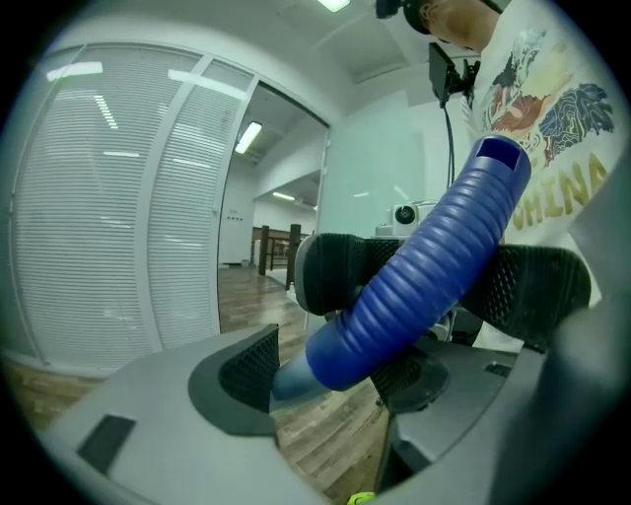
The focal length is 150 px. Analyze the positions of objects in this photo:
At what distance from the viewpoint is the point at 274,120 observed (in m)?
2.71

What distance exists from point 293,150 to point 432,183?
3073mm

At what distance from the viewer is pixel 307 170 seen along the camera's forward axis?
8.521ft

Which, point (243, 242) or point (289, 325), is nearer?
point (289, 325)

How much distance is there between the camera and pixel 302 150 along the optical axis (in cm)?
271.7

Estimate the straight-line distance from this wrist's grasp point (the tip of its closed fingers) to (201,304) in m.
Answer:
1.22

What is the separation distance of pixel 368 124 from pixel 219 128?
4.226 ft

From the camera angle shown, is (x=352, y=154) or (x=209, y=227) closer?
(x=209, y=227)

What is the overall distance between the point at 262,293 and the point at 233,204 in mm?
3279

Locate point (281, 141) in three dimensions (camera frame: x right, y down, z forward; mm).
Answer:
(-1006, -2875, 3340)

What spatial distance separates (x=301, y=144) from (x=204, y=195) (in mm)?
2706

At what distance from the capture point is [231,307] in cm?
207.2

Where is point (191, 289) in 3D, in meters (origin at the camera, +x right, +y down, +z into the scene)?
(-0.895, 0.273, 0.836)

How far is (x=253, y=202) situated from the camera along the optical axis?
4.78 m

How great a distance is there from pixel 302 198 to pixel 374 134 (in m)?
3.17

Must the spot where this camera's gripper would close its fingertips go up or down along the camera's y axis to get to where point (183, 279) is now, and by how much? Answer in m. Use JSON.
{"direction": "down", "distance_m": 0.144}

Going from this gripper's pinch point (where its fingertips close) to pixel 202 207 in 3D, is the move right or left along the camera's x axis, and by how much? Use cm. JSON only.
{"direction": "left", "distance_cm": 79.6}

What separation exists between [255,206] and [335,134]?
4.23 m

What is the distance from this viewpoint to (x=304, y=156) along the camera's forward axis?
2.67m

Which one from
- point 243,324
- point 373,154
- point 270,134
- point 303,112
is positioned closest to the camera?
point 373,154

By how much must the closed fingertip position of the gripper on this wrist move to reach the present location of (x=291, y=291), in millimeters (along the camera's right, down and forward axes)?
(-562, 747, 2712)

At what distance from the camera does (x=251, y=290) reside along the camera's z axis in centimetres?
289.2

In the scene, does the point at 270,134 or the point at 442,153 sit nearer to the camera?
the point at 442,153

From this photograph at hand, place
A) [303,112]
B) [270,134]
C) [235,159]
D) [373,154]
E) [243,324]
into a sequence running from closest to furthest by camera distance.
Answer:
[373,154] < [243,324] < [303,112] < [270,134] < [235,159]

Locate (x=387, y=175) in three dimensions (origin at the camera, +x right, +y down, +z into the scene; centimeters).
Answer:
(54.8, -60.8, 106.1)

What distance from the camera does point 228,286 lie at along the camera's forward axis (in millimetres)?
2884

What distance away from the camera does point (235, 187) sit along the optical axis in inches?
168.71
